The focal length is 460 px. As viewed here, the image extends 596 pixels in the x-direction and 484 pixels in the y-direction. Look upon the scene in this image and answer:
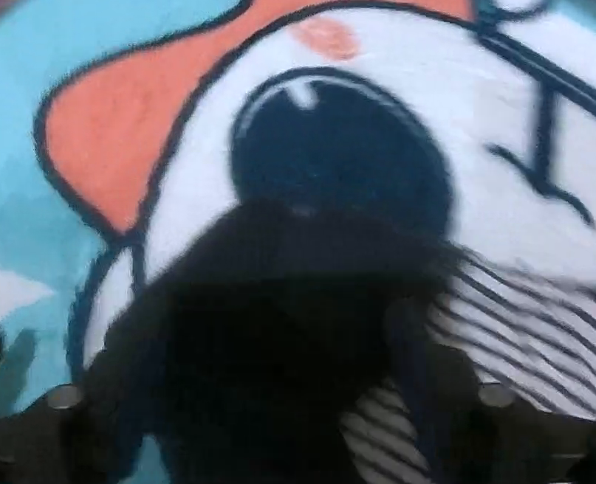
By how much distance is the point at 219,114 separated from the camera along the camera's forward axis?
18.7 cm

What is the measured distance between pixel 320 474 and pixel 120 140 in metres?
0.155

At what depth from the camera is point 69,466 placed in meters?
0.063

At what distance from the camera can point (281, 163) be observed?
17.7 centimetres

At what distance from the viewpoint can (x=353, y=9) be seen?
0.664 ft

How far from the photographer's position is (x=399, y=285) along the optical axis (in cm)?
12.5

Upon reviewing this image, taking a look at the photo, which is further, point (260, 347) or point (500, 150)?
point (500, 150)

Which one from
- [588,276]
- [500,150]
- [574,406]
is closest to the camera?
[574,406]

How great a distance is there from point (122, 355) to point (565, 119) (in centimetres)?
18.9

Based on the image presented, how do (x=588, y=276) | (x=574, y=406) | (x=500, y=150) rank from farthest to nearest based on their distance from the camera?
(x=500, y=150)
(x=588, y=276)
(x=574, y=406)

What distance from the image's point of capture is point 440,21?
0.193 metres

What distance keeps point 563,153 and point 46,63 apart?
26.3cm

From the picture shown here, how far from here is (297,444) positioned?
0.119 meters

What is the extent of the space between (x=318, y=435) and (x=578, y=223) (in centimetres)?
12.5

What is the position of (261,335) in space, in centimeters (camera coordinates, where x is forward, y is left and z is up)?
(12.4, 1.0, -2.6)

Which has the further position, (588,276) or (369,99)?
(369,99)

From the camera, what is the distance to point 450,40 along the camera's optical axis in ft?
0.620

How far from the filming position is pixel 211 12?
0.693ft

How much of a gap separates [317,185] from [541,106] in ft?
0.348

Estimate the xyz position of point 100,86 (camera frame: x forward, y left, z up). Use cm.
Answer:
(19.8, 9.7, 7.4)

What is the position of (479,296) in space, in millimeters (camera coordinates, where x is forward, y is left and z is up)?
(129, -55, -17)

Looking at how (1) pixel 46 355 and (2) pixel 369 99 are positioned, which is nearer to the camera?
(1) pixel 46 355

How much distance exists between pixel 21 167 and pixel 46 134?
20 mm
